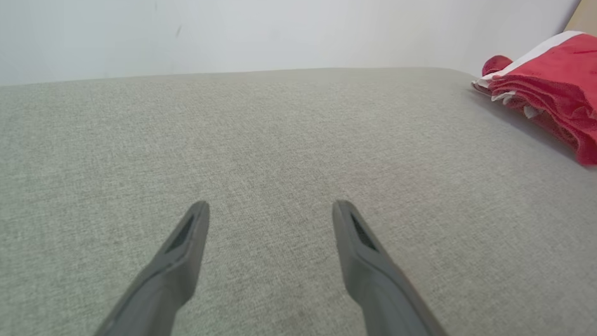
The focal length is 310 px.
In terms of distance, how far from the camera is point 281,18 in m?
0.582

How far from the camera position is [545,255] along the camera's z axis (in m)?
0.192

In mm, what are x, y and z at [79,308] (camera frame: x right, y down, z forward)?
(-81, 51, 98)

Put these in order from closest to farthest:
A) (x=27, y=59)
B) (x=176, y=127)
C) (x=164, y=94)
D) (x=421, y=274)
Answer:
(x=421, y=274)
(x=176, y=127)
(x=164, y=94)
(x=27, y=59)

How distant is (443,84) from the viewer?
1.504 ft

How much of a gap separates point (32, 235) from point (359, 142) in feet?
0.692

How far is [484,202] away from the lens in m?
0.218

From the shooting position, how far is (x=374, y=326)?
0.233 ft

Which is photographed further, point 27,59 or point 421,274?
point 27,59

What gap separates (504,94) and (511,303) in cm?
32.3

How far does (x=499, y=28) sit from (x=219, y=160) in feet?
3.305

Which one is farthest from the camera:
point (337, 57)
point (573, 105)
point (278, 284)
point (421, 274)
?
point (337, 57)

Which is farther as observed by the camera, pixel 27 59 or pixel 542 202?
pixel 27 59

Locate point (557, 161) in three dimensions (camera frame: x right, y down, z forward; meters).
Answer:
(0.247, -0.006, 0.310)

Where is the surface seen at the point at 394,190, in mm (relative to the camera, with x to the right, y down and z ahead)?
(61, 15, 204)

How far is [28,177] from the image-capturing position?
14.4cm

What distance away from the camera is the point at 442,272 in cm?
15.9

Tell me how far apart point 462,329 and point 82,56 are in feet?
1.824

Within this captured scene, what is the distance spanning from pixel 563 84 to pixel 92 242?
1.418ft

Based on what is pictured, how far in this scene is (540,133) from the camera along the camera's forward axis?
1.190 feet

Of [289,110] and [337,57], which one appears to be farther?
[337,57]

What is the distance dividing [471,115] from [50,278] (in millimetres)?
397

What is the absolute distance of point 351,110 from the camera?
297 millimetres
